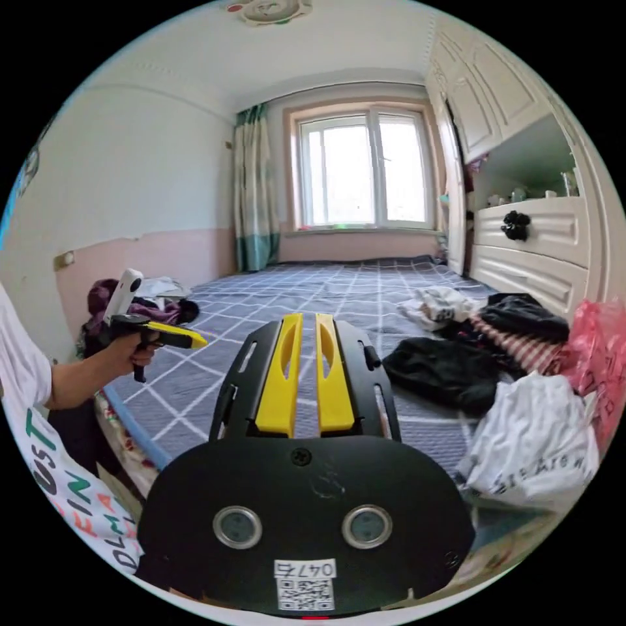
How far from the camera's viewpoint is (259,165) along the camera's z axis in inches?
65.45

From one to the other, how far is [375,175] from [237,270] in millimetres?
1990

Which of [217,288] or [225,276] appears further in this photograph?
[225,276]

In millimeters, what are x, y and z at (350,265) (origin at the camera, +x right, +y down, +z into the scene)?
(411, -547, 1851)

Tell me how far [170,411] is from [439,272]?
76.81 inches

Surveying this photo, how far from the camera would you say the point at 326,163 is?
1838 millimetres

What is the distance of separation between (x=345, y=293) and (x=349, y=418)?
1.023 m

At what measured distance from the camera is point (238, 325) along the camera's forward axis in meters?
0.748

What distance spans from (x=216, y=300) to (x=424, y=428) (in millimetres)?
1192

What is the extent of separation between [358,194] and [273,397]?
241.8cm

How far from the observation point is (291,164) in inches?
66.89

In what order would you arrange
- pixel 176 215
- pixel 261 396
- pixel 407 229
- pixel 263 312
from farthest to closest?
pixel 407 229
pixel 176 215
pixel 263 312
pixel 261 396

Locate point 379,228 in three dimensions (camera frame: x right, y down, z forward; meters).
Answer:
(0.706, -0.928, 1.706)

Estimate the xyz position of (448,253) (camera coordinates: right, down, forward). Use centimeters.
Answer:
(128.8, -60.5, 137.7)

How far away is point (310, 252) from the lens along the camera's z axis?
2.006 m

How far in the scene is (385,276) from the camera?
1.439 meters

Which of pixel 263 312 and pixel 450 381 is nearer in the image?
pixel 450 381

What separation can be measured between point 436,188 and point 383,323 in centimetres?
192.8

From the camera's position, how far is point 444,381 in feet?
1.114

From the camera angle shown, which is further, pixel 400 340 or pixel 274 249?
pixel 274 249

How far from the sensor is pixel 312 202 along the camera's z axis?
2.093 metres

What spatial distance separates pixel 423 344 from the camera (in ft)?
1.519

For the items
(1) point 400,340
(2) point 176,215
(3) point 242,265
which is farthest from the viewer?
(3) point 242,265
